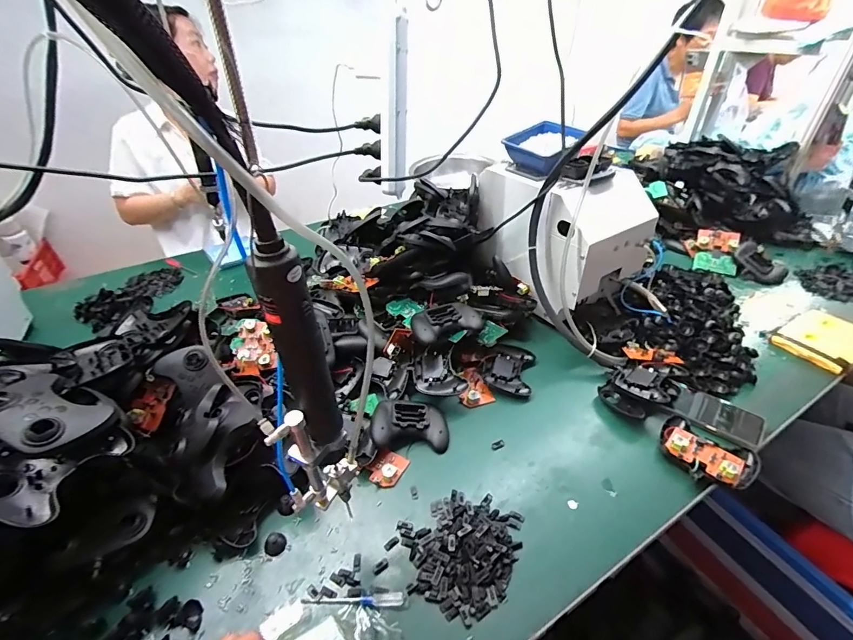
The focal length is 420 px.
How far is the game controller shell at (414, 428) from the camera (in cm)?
64.8
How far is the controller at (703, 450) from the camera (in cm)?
60.3
